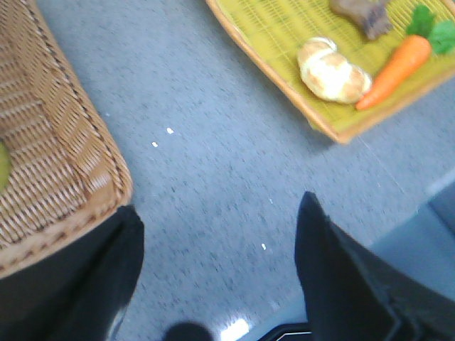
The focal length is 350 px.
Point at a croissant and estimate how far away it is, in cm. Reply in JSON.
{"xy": [337, 81], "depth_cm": 39.7}
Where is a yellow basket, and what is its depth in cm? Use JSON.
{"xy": [271, 28], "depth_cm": 48.4}
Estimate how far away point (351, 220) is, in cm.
38.5
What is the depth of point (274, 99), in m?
0.442
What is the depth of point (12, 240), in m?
0.304
